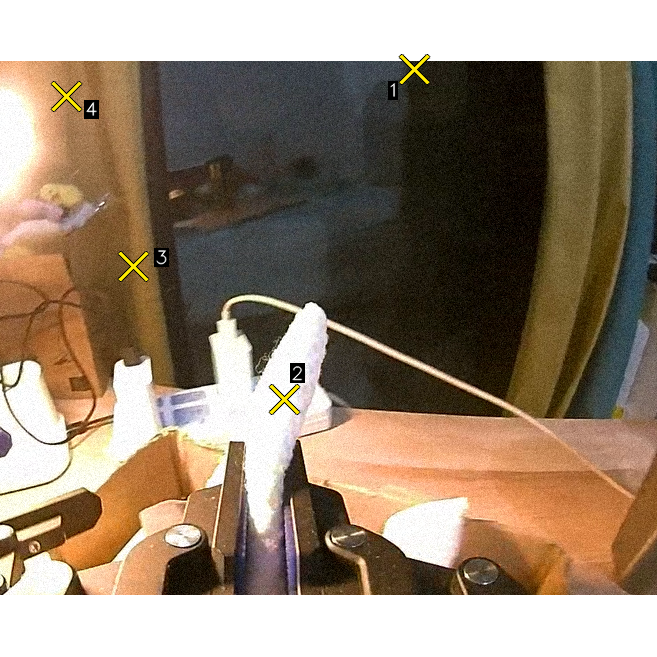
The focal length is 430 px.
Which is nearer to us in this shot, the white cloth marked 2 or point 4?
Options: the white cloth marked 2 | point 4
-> the white cloth marked 2
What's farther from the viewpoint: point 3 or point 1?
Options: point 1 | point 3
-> point 1
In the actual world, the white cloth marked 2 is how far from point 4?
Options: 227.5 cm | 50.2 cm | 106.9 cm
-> 50.2 cm
